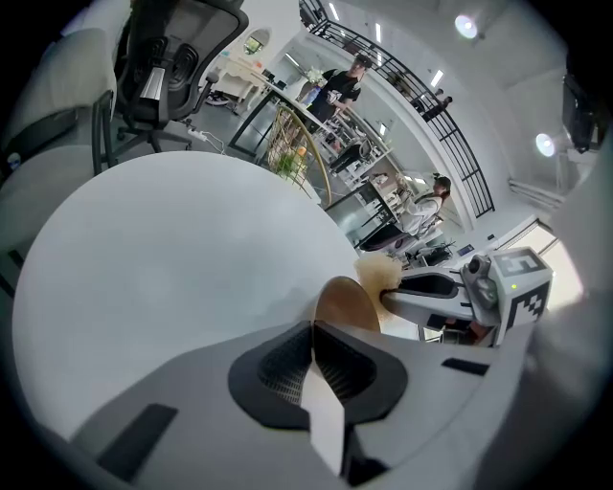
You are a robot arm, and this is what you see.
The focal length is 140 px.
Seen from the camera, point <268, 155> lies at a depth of 65.2 cm.
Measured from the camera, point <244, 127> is 109.5 cm away.
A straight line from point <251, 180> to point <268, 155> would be 59.6 cm long.
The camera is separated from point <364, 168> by 364.9 cm.
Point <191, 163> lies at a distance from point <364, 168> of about 444.5 cm.
